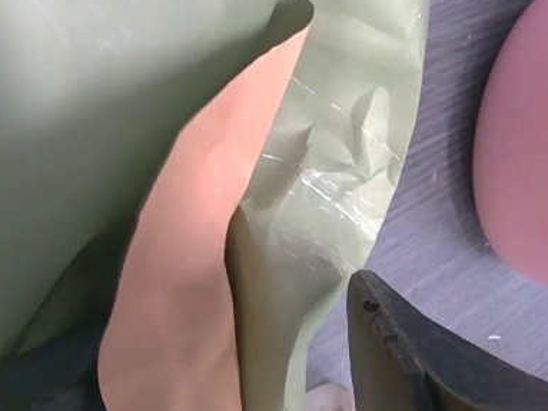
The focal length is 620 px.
greater camera distance (the point at (102, 239), the point at (455, 361)) = the point at (102, 239)
3D dist the point at (211, 275) to the point at (275, 30) = 6 centimetres
range to the point at (211, 275) = 12 centimetres
shallower of the point at (158, 13) and the point at (432, 348) = the point at (432, 348)
the point at (517, 241) camera range = 22 centimetres
